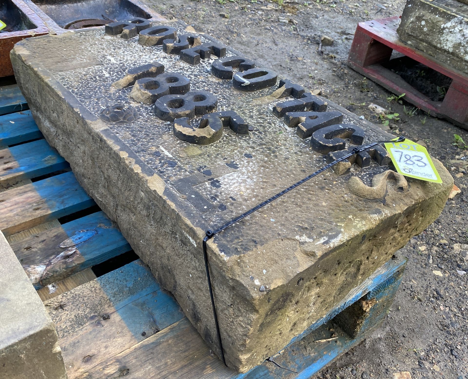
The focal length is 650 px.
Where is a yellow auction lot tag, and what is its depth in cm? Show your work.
Pixel: (413, 160)
Edge pixels: (385, 143), (441, 181)
Span in the image = sqrt((441 - 385)^2 + (181 - 143)^2) = 68 px
Physical span: about 11.5 cm
Distance = focal length * physical span / span in the image = 650 * 11.5 / 68 = 109.9 cm
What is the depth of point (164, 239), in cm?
106.0
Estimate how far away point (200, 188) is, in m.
1.045
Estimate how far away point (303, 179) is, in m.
1.079
